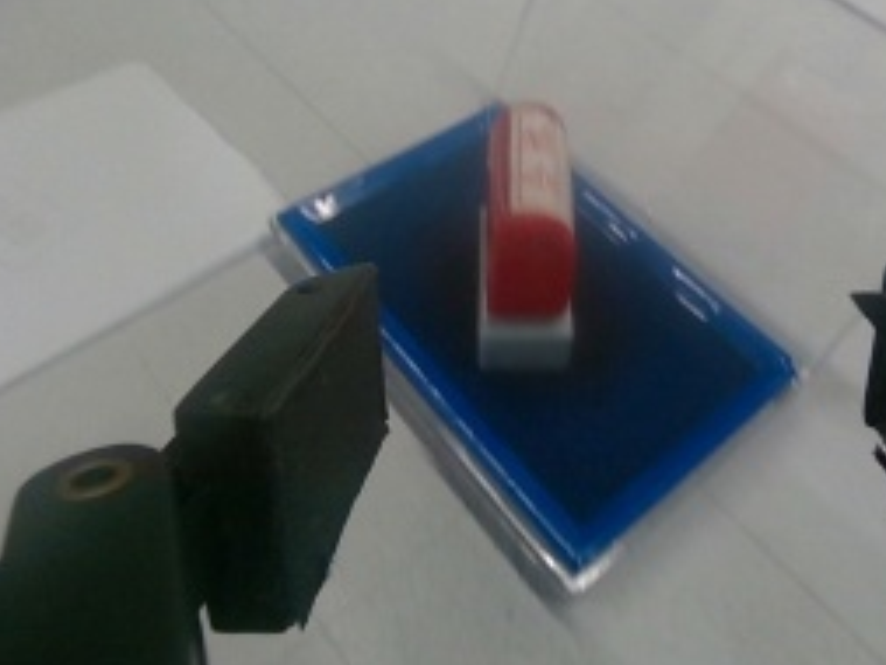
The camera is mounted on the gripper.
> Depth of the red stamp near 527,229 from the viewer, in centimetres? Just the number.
16.4
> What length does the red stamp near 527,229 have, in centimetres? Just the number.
6.7
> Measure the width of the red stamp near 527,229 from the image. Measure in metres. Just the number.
0.022
